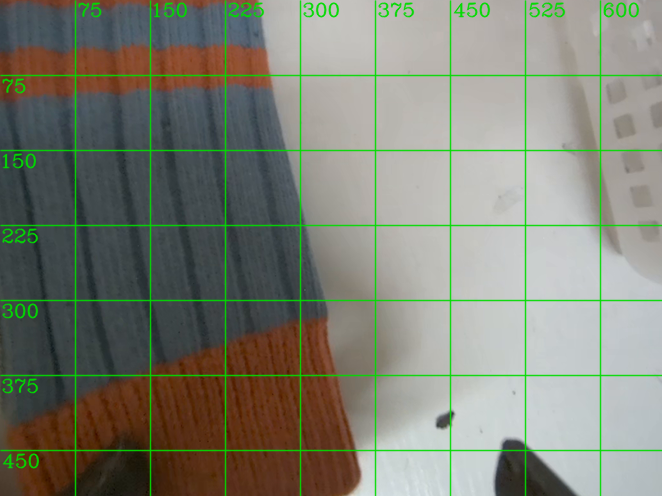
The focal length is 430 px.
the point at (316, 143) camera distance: 11.4 cm
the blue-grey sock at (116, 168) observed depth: 9.3 cm
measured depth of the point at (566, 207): 14.5 cm
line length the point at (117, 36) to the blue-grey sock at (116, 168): 2.8 cm
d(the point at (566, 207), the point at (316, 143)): 8.9 cm
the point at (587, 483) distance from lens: 14.6 cm
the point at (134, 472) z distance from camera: 9.2 cm
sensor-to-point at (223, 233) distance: 10.0 cm
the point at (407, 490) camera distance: 12.2 cm
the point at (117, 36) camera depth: 9.3 cm
